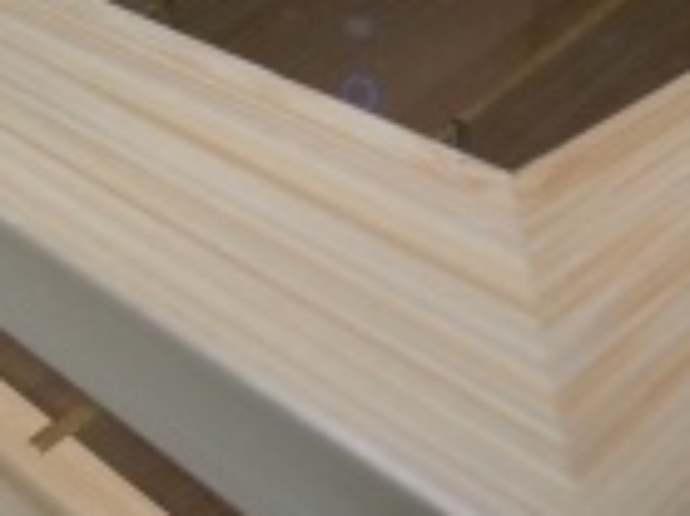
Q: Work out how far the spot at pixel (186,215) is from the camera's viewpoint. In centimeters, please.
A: 8.1
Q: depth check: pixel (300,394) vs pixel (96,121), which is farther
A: pixel (96,121)
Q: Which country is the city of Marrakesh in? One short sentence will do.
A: Marrakesh is in Morocco.
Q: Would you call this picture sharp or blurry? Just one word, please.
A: Blurry
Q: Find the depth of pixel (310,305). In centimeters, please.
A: 7.2
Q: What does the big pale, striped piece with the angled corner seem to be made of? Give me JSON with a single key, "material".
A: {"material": "wood"}
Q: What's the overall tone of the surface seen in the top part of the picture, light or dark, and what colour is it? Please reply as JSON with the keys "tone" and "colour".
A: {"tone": "dark", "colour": "brown"}
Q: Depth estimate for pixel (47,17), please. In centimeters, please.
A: 11.1
